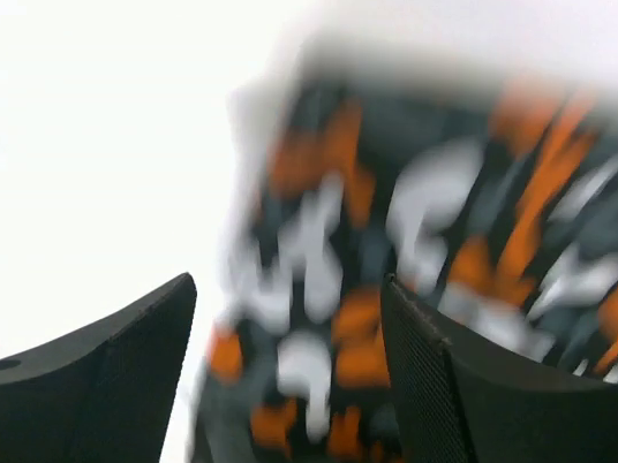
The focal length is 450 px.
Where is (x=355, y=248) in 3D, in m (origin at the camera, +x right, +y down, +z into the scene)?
(0.022, 0.008, 0.217)

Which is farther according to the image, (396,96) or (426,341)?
(396,96)

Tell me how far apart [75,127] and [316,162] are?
11.1cm

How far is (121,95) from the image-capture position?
200mm

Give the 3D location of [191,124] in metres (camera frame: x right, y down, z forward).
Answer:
(-0.053, -0.048, 0.204)

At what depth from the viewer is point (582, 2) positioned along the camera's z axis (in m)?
0.190

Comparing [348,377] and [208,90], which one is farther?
[348,377]

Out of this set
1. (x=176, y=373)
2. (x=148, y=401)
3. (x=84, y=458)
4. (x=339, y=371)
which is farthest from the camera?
(x=339, y=371)

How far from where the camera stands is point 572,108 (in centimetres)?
20.2

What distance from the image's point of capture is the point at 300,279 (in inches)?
8.80

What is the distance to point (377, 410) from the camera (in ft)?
0.805

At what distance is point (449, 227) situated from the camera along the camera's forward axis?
21.2cm

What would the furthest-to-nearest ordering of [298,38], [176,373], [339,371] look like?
1. [339,371]
2. [298,38]
3. [176,373]

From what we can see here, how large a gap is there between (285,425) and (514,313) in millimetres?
136

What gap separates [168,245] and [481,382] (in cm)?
18.3

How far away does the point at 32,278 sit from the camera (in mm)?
227

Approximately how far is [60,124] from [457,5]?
0.598 ft

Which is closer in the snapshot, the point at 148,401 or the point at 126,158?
the point at 148,401

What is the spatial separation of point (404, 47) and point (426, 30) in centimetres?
1.1

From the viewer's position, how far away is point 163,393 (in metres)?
0.116

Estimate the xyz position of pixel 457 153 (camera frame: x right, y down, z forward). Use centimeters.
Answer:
(6.7, -3.5, 20.4)

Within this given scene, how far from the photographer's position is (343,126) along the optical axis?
0.662ft

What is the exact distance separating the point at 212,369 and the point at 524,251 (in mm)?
168
